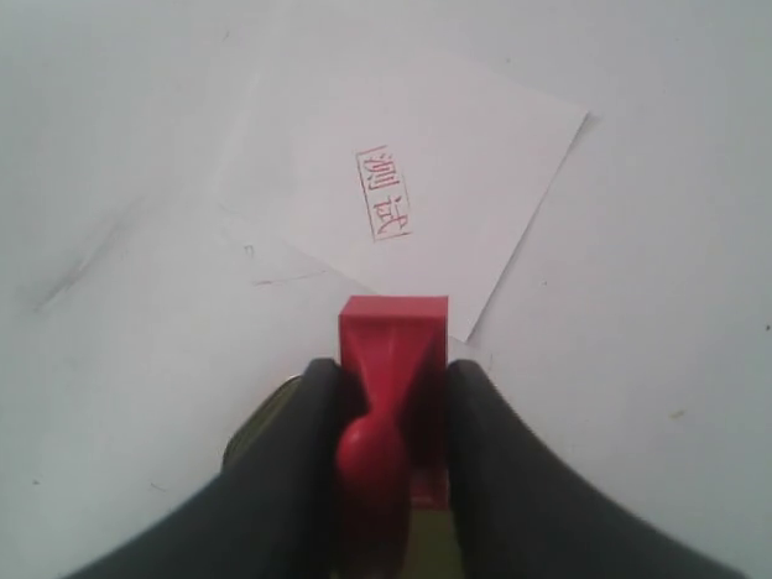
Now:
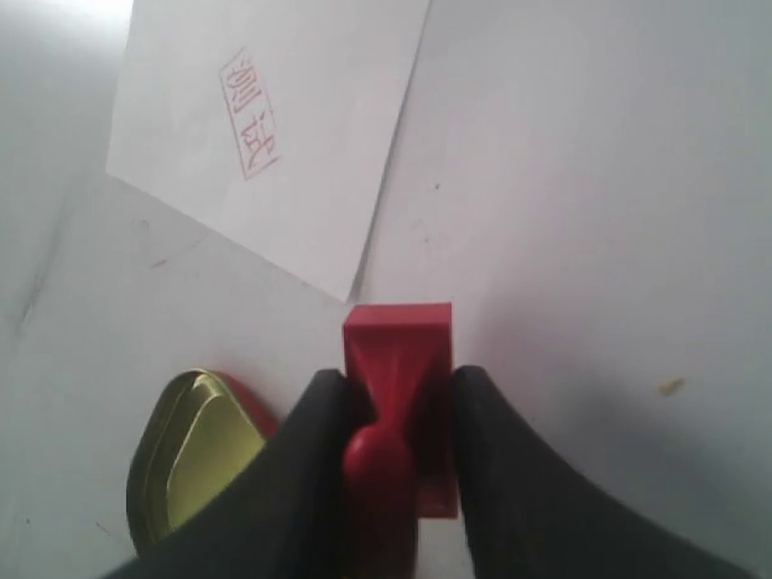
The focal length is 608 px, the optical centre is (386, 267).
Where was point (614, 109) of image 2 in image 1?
[656, 294]
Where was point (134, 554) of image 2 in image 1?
on the gripper
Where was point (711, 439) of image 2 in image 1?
[690, 471]
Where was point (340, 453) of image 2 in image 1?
on the gripper
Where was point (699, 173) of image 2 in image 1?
[698, 339]
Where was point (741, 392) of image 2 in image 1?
[707, 449]
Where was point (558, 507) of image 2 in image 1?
on the gripper
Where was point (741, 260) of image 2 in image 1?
[714, 385]
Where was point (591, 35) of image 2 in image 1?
[647, 250]
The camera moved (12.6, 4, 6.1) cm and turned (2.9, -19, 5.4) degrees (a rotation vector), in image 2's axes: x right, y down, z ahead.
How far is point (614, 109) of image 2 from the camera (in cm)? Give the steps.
Same point in image 1: (656, 294)
Lens distortion: small
Corrected for the turn = (656, 294) rotated by (-2.9, 19, -5.4) degrees = (957, 293)
Disparity in x = 957 − 614 = 343 px
Pixels from centre = 957 − 386 = 571 px
Depth = (focal length × move right − pixels from centre × move ahead) / disparity = (608 × 12.6 − 571 × 6.1) / 343 = (7660.8 − 3483.1) / 343 = 4177.7 / 343 = 12.2 cm
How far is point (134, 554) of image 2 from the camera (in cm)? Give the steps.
Same point in image 1: it moves with the camera, so can't triangulate
Depth by eye ≈ 6.5 cm
